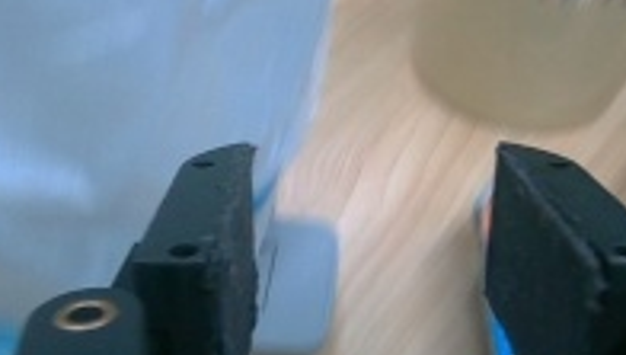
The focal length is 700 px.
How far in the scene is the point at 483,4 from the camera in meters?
0.365

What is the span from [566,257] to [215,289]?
4.3cm

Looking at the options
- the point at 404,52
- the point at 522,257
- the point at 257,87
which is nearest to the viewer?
the point at 522,257

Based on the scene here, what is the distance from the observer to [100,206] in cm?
13.0

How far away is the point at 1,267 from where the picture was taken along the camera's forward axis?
0.429ft

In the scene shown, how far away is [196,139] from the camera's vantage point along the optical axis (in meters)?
0.138

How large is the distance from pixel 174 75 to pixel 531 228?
0.068 m

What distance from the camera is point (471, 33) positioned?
38.3 centimetres

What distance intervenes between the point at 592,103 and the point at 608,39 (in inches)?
1.88

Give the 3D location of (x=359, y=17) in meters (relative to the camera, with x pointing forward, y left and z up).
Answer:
(0.490, -0.032, 0.111)

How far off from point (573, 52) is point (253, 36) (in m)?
0.269

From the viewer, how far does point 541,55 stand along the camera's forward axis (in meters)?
0.373

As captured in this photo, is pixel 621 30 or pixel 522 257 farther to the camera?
pixel 621 30

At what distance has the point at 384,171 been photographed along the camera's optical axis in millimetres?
386

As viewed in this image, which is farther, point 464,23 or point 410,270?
point 464,23

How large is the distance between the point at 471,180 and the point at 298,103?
217mm

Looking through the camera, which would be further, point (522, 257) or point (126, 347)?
point (522, 257)

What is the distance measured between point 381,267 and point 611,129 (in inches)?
7.11

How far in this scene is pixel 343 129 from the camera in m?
0.409

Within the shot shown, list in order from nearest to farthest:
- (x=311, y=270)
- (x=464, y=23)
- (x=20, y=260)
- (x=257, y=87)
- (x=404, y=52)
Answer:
(x=20, y=260) < (x=257, y=87) < (x=311, y=270) < (x=464, y=23) < (x=404, y=52)

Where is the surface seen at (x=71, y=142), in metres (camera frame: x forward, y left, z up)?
(0.121, 0.042, 0.006)

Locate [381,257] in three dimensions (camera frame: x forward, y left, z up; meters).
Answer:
(0.344, -0.034, -0.040)

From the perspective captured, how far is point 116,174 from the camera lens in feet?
0.418
